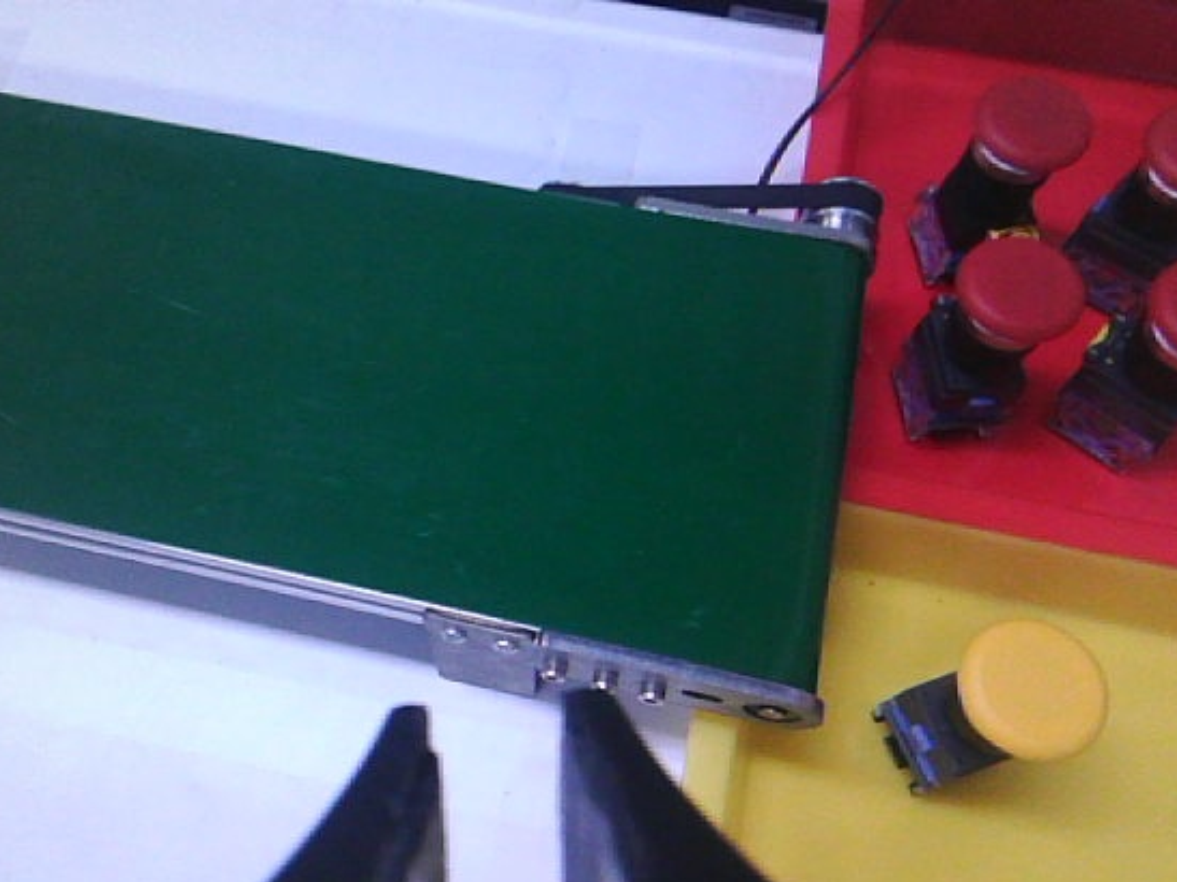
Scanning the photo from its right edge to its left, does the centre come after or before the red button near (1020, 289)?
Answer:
After.
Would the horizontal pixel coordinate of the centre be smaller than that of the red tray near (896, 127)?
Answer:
Yes.
